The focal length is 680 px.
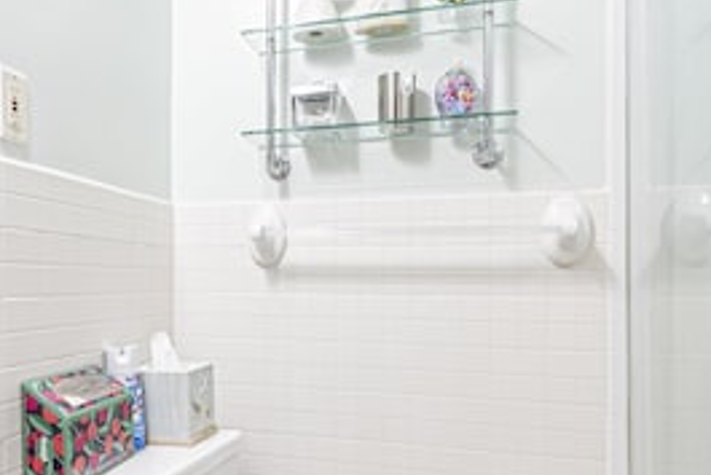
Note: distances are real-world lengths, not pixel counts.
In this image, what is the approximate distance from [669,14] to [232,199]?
92 centimetres

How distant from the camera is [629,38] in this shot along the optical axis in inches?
59.5

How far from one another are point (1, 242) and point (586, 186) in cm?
114

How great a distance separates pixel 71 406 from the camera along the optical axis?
39.6 inches

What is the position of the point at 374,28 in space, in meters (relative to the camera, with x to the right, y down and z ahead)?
(0.02, -0.45, 1.55)

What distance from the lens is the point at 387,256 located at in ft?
5.07

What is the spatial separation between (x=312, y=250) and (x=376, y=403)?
37 cm

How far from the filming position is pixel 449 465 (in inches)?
58.9

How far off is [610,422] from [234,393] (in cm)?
80

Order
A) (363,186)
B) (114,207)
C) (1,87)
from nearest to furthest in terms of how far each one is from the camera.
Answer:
(1,87), (114,207), (363,186)

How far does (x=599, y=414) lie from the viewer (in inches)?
57.8

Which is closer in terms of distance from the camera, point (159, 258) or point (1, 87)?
point (1, 87)

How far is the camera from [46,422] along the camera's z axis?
38.6 inches

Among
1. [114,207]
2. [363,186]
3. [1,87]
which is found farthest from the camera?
[363,186]

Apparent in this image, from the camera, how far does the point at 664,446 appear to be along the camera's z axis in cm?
128

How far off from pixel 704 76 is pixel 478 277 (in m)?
0.55

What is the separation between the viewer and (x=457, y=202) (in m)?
1.53

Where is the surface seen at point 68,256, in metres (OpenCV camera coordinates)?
(-0.53, 0.04, 1.16)

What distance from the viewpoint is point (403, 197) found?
155 cm

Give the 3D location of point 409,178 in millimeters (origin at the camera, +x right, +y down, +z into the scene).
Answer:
(99, -124, 1567)

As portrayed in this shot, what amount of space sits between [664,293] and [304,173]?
76 centimetres

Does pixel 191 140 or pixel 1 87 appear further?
pixel 191 140
